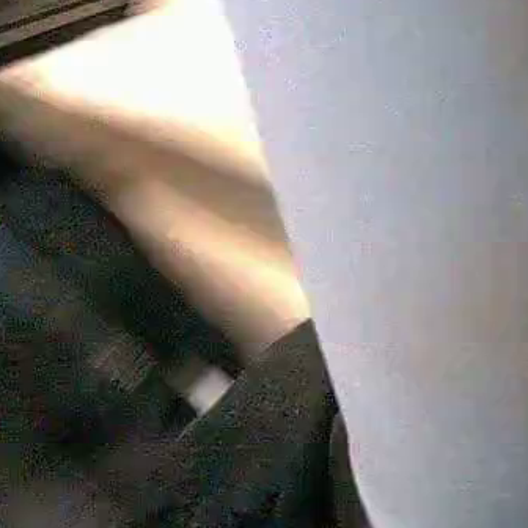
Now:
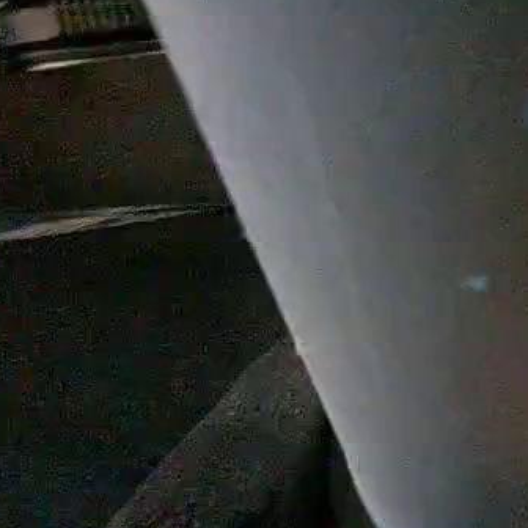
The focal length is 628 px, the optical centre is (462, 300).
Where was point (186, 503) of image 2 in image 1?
on the gripper
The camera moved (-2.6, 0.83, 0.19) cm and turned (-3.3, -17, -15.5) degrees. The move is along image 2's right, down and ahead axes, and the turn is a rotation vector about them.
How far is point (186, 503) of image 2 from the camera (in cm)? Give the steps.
Same point in image 1: it moves with the camera, so can't triangulate
Estimated depth ≈ 6.5 cm
